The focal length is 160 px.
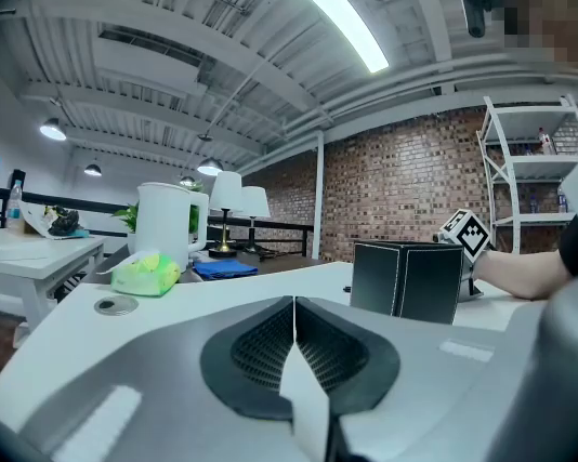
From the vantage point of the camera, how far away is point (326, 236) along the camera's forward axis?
8.754ft

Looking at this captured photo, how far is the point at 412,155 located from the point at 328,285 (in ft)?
7.87

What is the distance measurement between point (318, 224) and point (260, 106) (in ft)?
7.67

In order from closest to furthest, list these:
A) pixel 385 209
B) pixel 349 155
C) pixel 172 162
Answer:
pixel 385 209
pixel 349 155
pixel 172 162

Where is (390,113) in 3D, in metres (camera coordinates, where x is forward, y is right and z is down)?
(1.910, 1.579, -1.811)

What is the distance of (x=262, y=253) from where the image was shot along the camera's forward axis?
0.85 meters

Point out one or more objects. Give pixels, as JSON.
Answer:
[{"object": "holder", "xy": [406, 282]}]

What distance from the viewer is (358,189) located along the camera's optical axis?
231.9 cm

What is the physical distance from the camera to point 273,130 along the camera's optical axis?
3024 millimetres

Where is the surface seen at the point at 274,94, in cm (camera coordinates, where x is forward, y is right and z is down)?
(211.0, -24.8, -218.1)

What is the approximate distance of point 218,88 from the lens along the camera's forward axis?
1.83 meters

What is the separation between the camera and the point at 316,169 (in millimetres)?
2852

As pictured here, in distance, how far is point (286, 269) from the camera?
56.9cm

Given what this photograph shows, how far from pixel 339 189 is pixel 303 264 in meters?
2.17

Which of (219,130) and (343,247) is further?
(219,130)

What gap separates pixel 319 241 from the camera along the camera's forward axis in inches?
108.21

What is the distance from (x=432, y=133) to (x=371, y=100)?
964 mm

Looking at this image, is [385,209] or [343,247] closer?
[385,209]
